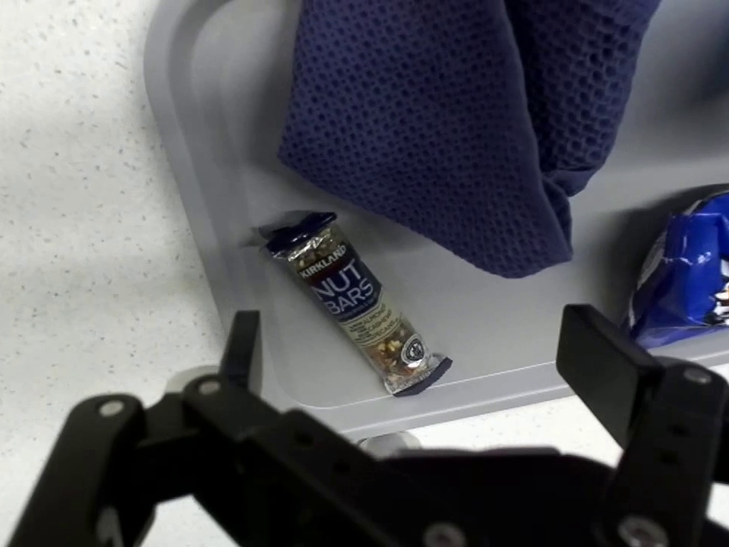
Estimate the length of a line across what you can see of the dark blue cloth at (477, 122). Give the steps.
Physical size ~ 13.5 cm
Endpoints: (290, 94), (613, 143)
Size in the image = sqrt((613 - 290)**2 + (143 - 94)**2) = 327 px
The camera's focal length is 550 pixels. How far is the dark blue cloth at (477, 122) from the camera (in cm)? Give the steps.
Distance from the camera = focal length * physical size / size in the image = 550 * 13.5 / 327 = 22.7 cm
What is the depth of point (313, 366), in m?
0.37
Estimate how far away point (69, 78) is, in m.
0.27
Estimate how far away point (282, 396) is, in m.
0.38
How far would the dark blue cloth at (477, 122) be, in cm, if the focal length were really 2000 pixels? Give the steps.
Distance from the camera = focal length * physical size / size in the image = 2000 * 13.5 / 327 = 82.6 cm
